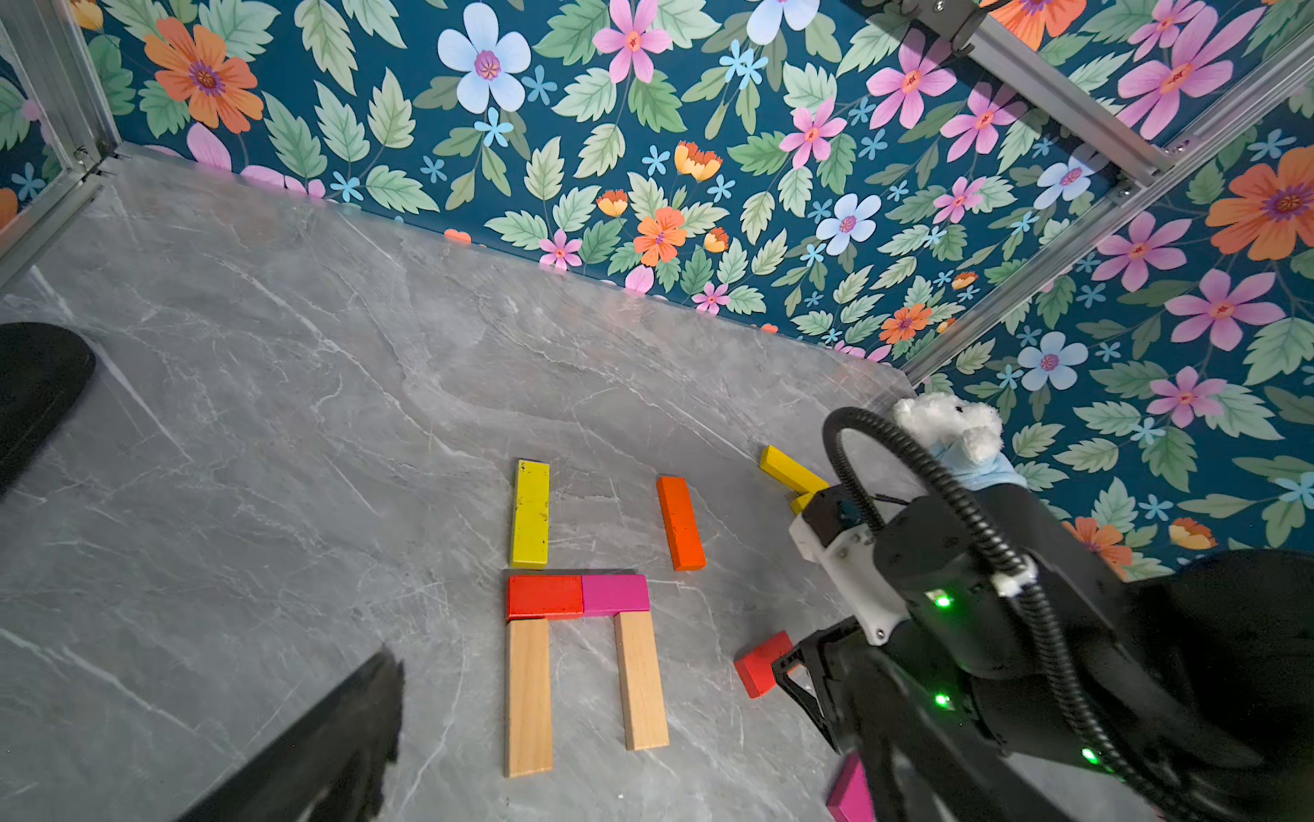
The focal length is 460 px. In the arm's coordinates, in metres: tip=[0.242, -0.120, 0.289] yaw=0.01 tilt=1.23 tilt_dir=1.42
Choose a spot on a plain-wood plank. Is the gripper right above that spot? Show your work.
Plain-wood plank: at (528, 697)
Spot straight below the gripper: (453, 790)
Offset right in the picture ≈ 0.036 m
Offset up in the picture ≈ 0.049 m
Picture right, in the arm's axes = (cos(yaw), sin(yaw)) = (cos(0.01), sin(0.01)) = (1.000, 0.010)
Picture up, in the arm's axes = (-sin(yaw), cos(yaw)) = (-0.010, 1.000)
Move = offset right × picture right + offset up × picture up = 0.036 × (1.000, 0.010) + 0.049 × (-0.010, 1.000) = (0.036, 0.049) m
New position = tip + move = (0.242, -0.120) + (0.036, 0.049) = (0.278, -0.071) m
Length of the move = √(0.036² + 0.049²) = 0.061 m
Lined up (within 0.02 m)? 0.061 ≥ 0.02, so no
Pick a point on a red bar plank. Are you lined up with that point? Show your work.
Red bar plank: at (544, 597)
Spot straight below the gripper: (453, 790)
Offset right in the picture ≈ 0.038 m
Offset up in the picture ≈ 0.113 m
Picture right, in the arm's axes = (cos(yaw), sin(yaw)) = (cos(0.01), sin(0.01)) = (1.000, 0.010)
Picture up, in the arm's axes = (-sin(yaw), cos(yaw)) = (-0.010, 1.000)
Move = offset right × picture right + offset up × picture up = 0.038 × (1.000, 0.010) + 0.113 × (-0.010, 1.000) = (0.037, 0.113) m
New position = tip + move = (0.242, -0.120) + (0.037, 0.113) = (0.279, -0.007) m
Length of the move = √(0.037² + 0.113²) = 0.119 m
Lined up (within 0.02 m)? 0.119 ≥ 0.02, so no
